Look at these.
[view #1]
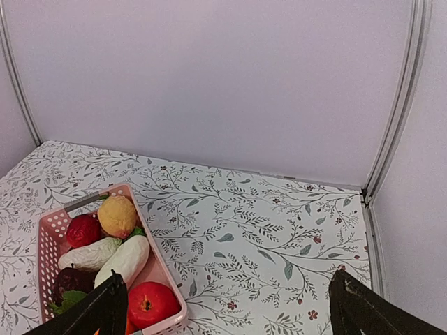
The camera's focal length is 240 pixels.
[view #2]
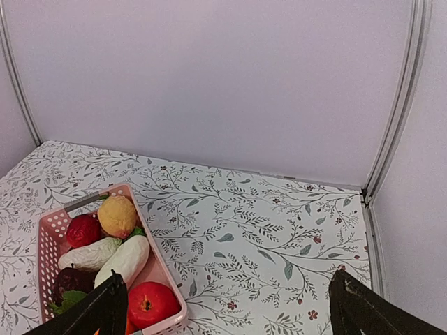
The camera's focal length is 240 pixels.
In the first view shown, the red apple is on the left.
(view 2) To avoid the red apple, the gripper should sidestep right.
